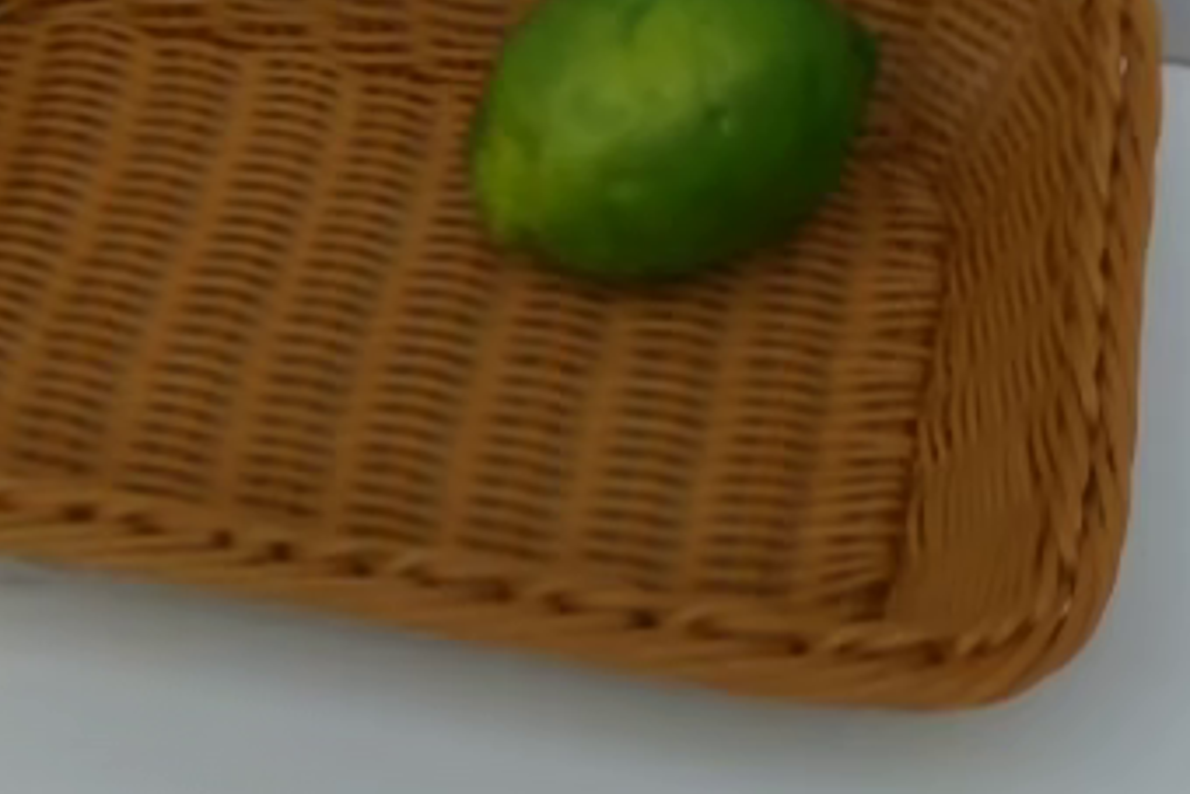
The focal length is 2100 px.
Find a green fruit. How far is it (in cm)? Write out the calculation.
Position in the image: (673, 106)
Edges: (504, 43), (842, 178)
Size in pixels = sqrt((842 - 504)**2 + (178 - 43)**2) = 364 px
Real size ~ 8.0 cm
Distance from the camera = focal length * real size / size in pixels = 2100 * 8.0 / 364 = 46.2 cm
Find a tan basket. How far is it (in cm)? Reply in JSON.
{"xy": [19, 211], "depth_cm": 48.8}
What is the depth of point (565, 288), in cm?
48.5
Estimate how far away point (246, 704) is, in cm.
43.4
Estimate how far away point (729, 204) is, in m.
0.451
